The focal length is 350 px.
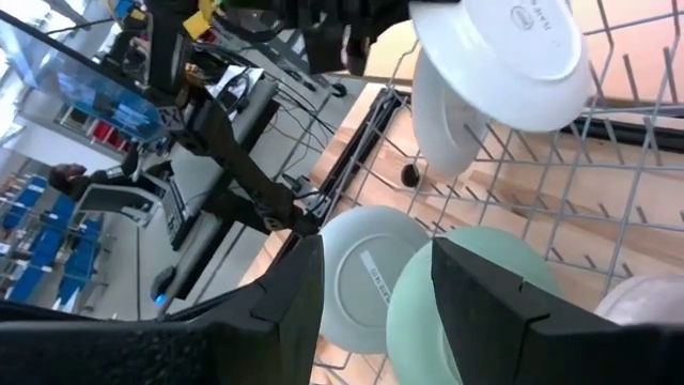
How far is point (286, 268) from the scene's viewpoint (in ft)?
0.265

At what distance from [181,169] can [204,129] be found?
2.662 ft

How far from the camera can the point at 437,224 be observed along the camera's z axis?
550 mm

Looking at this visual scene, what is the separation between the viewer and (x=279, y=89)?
44.86 inches

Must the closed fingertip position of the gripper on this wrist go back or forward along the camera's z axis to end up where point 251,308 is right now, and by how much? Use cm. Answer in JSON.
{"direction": "back", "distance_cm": 4.7}

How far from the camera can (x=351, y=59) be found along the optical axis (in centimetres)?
33.5

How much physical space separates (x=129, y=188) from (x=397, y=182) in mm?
3444

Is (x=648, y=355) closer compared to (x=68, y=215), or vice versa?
(x=648, y=355)

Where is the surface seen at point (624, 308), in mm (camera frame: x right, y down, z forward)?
(174, 72, 216)

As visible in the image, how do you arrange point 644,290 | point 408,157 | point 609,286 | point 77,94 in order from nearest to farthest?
point 644,290
point 609,286
point 408,157
point 77,94

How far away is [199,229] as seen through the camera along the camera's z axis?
110.5 centimetres

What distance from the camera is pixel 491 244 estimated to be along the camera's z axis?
0.328 meters

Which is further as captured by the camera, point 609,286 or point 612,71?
point 612,71

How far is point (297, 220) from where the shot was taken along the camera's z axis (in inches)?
30.98

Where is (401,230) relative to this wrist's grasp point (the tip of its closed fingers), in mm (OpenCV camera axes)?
(57, 28, 339)

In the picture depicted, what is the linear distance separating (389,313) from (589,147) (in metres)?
0.344

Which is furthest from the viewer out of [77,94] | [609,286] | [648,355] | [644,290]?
[77,94]

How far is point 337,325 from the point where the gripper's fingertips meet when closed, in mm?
343

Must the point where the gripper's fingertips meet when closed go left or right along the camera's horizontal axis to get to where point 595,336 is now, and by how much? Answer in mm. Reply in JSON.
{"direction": "right", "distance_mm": 22}

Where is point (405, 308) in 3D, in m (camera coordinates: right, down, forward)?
(0.051, 0.104, 0.314)

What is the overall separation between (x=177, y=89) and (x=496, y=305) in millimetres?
492

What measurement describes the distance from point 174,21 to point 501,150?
0.463m

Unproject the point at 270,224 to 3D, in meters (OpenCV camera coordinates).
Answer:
(-0.176, 0.067, 0.780)

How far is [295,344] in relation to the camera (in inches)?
2.87

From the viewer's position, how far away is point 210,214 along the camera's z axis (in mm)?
1100

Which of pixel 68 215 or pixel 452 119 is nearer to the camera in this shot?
pixel 452 119

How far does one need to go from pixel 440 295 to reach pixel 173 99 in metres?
0.481
